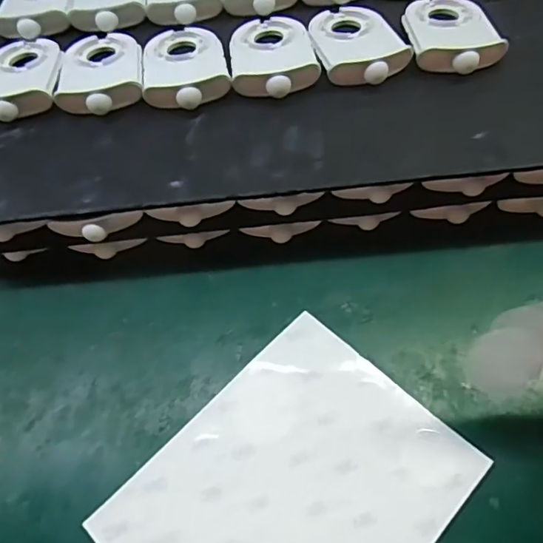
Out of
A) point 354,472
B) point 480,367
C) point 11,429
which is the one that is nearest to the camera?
point 480,367

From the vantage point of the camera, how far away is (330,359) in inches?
12.29

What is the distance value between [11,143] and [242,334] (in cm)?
20.5

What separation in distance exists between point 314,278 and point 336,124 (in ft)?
0.334

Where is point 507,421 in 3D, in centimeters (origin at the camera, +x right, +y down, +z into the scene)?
(13.4, 8.5, 29.0)

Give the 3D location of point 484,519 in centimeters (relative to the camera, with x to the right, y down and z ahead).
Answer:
(11.0, 12.8, 26.4)

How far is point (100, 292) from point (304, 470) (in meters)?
0.182

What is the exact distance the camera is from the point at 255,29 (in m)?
0.384

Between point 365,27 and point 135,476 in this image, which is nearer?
point 135,476

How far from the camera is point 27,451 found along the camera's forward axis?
299 millimetres

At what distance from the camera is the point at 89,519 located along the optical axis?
0.903 feet

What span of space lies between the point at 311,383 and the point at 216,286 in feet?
0.307

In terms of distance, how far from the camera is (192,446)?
0.293 meters

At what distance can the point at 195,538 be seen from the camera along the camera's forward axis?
27.0cm

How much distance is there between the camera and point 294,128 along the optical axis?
335 mm

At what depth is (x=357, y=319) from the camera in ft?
1.081

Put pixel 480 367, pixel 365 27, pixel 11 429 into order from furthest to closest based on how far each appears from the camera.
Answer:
pixel 365 27 → pixel 11 429 → pixel 480 367

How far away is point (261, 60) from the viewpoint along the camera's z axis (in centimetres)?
36.2

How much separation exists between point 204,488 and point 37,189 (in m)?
0.208

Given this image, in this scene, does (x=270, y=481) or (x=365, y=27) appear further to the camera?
(x=365, y=27)

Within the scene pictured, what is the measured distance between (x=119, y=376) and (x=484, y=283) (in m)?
0.243

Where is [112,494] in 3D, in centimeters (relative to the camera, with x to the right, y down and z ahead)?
(-8.8, 12.3, 28.3)

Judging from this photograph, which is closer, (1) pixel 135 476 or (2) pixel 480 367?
(2) pixel 480 367
